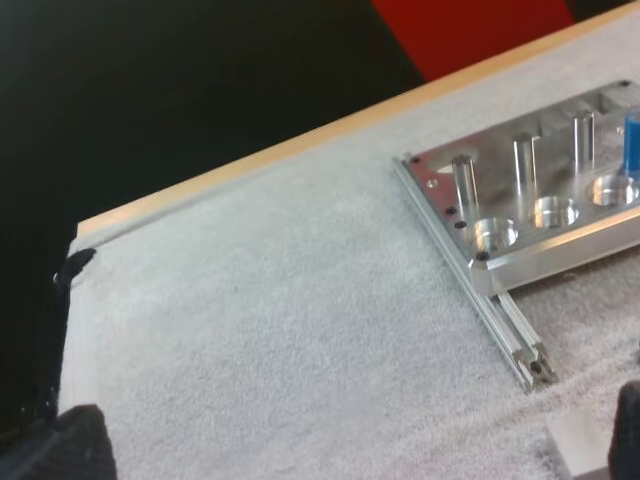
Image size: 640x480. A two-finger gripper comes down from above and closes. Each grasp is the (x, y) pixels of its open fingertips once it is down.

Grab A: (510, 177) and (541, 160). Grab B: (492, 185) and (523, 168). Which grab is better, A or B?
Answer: A

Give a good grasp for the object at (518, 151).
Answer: [[503, 170], [547, 164]]

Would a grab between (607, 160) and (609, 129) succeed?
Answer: No

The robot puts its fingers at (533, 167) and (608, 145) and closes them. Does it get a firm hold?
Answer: No

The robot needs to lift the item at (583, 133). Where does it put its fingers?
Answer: [[558, 153], [605, 138]]

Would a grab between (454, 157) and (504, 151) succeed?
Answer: No

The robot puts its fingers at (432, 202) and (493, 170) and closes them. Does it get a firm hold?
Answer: Yes

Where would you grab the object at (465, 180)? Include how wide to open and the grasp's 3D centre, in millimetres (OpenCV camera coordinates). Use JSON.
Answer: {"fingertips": [[447, 174], [485, 203]], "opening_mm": 56, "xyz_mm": [113, -54, 520]}

